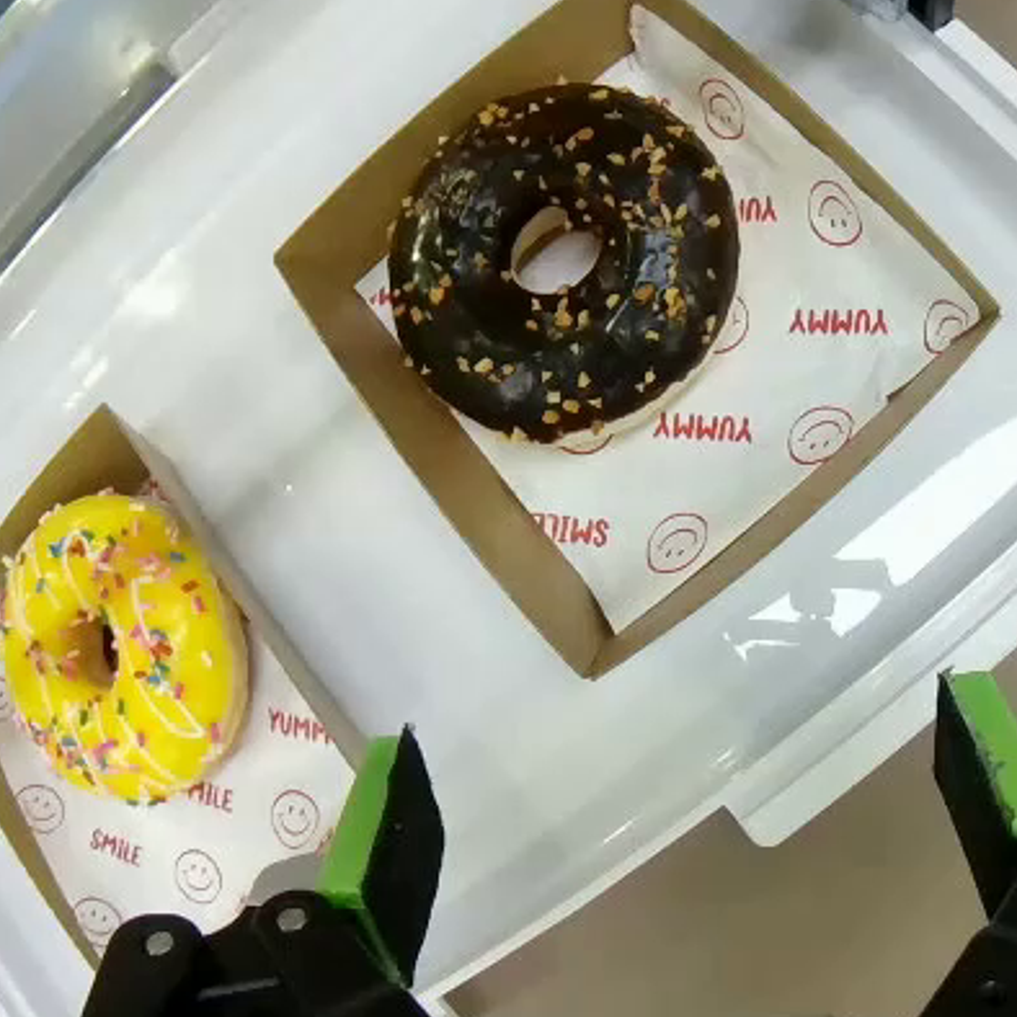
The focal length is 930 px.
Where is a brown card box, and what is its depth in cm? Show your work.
Location: (579, 37)
Edges: (424, 480), (828, 127)
Apparent size = √((828 − 424)² + (480 − 127)²) = 536 px
Real size ≈ 13.4 cm
Depth = focal length × real size / apparent size = 930 × 13.4 / 536 = 23.2 cm
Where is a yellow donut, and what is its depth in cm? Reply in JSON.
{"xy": [109, 569], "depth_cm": 23.0}
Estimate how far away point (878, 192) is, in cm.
22.0
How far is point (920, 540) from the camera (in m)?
0.23
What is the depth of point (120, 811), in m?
0.26
